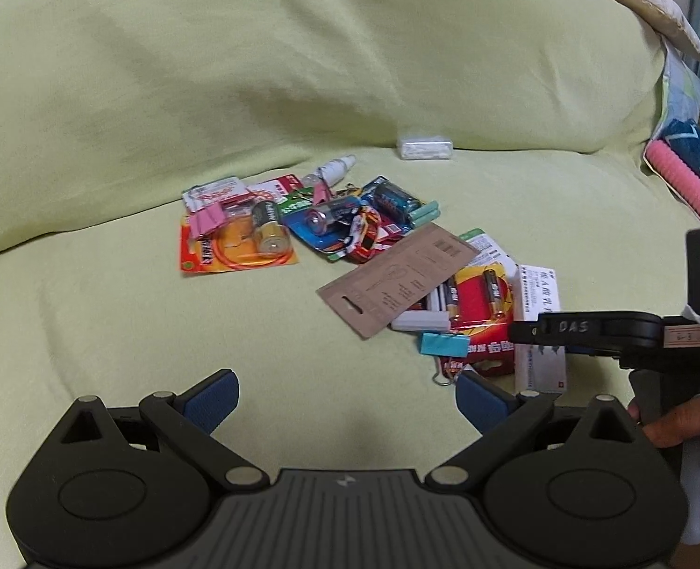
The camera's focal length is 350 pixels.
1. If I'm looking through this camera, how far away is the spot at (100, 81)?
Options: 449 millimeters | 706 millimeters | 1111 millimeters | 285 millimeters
285 millimeters
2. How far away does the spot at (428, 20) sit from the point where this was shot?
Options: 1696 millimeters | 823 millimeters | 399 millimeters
399 millimeters
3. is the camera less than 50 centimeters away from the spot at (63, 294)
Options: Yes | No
Yes
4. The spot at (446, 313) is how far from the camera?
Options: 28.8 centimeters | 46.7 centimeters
28.8 centimeters
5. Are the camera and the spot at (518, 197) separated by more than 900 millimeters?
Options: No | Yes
No
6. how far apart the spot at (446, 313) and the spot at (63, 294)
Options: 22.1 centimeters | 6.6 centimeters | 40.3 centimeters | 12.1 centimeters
40.3 centimeters
